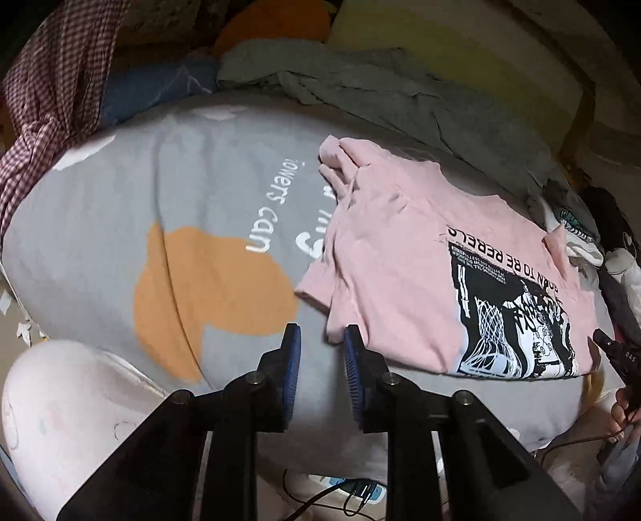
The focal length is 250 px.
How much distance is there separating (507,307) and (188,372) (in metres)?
0.27

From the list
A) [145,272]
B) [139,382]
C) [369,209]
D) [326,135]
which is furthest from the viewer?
[326,135]

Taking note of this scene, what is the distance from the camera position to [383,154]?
286 millimetres

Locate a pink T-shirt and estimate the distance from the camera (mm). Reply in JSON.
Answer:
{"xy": [401, 257], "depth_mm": 181}

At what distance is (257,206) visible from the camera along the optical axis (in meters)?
0.19

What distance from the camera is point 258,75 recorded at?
50.0 centimetres

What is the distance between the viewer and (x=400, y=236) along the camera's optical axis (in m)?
0.20

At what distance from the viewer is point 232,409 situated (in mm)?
63

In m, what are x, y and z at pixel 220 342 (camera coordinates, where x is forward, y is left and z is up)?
(0.129, 0.057, -0.042)

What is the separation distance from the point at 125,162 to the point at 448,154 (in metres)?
0.71

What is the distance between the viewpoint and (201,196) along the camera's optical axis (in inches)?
7.25

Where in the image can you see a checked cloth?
[44,92]

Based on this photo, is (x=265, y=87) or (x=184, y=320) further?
(x=265, y=87)

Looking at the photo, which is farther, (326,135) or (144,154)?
(326,135)

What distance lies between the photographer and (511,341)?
6.46 inches

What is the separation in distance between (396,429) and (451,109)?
836mm

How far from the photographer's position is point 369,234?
0.606ft

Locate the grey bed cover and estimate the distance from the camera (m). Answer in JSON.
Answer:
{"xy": [120, 192], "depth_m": 0.163}

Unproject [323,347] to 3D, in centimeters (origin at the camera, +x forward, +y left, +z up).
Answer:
(14.0, -0.2, -4.7)

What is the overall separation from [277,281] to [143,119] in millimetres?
404
